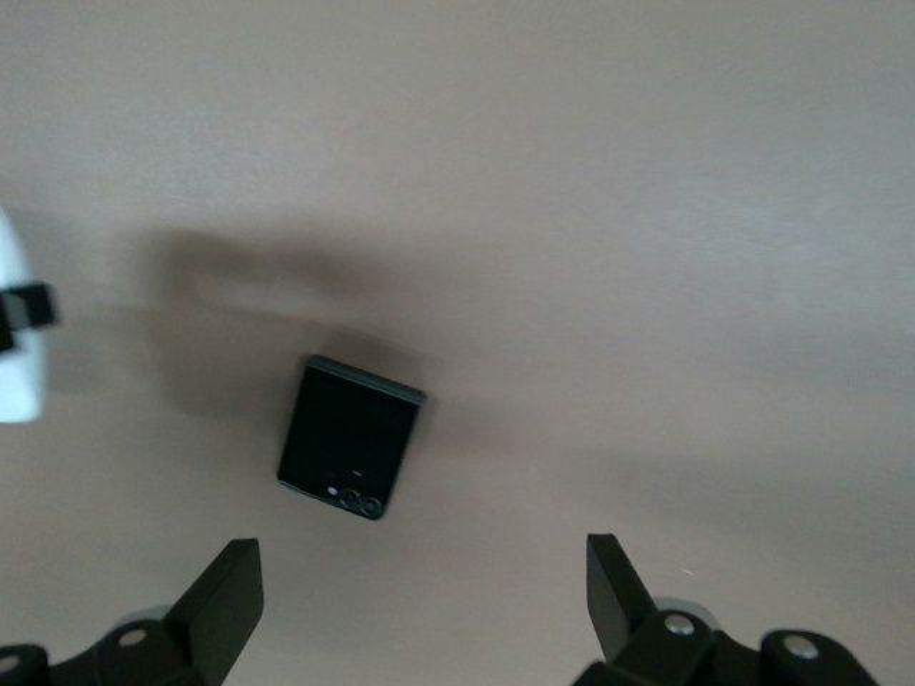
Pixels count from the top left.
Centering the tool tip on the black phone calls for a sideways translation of 0.049 m to the left.
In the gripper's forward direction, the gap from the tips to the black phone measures 0.156 m.
